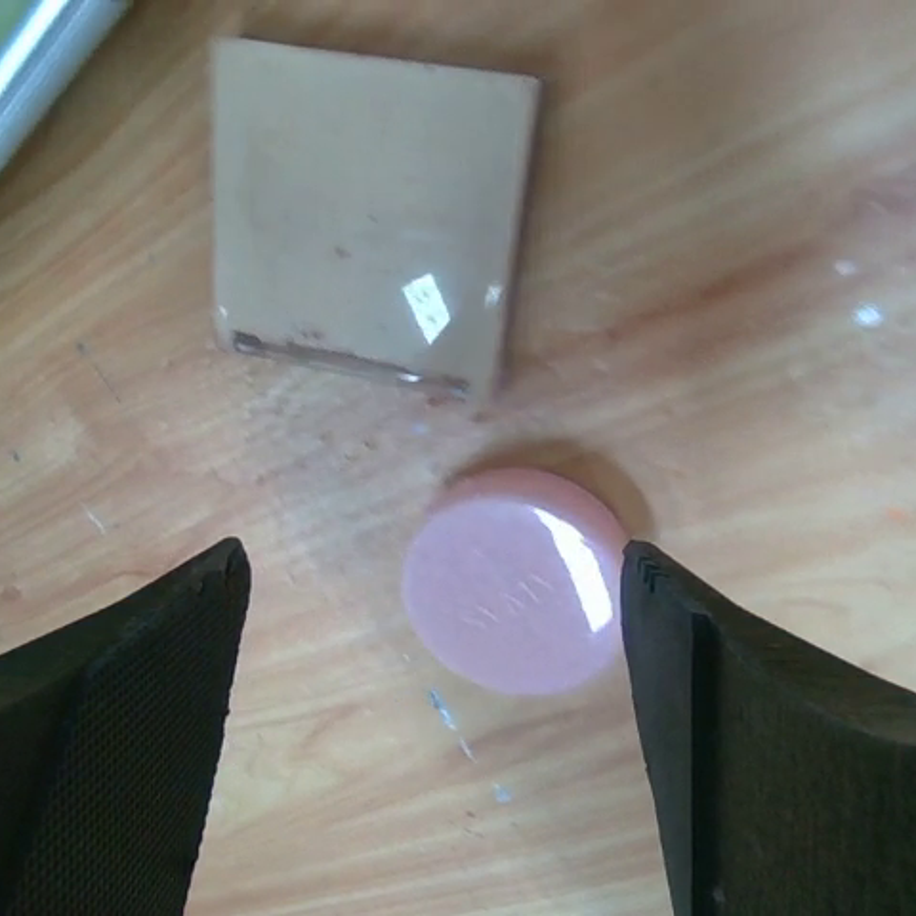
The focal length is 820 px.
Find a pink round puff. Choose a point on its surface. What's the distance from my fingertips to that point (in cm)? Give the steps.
Where the fingertips would meet: at (436, 561), depth ~ 14.9 cm
Pink round puff: at (514, 579), depth ~ 18.5 cm
Forward = object depth - fingertip depth = 18.5 - 14.9 = 3.6 cm
Right of the fingertips ~ 1.6 cm
Down from the fingertips ~ 0.9 cm
Straight-line distance = sqrt(forward**2 + right**2 + down**2) = sqrt(3.6**2 + 1.6**2 + 0.9**2) = 4.0 cm
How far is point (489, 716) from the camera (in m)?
0.23
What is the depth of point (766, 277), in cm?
16.2
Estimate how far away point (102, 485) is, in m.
0.23
